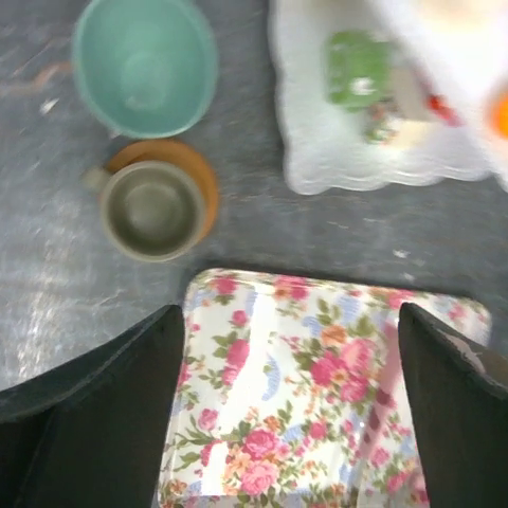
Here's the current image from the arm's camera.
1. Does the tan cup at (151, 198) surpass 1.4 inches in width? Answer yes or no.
Yes
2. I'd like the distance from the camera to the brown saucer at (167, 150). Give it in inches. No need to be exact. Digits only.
14
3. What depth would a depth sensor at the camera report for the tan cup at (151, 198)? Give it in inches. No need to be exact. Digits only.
14
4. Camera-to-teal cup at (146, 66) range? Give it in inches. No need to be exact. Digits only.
13
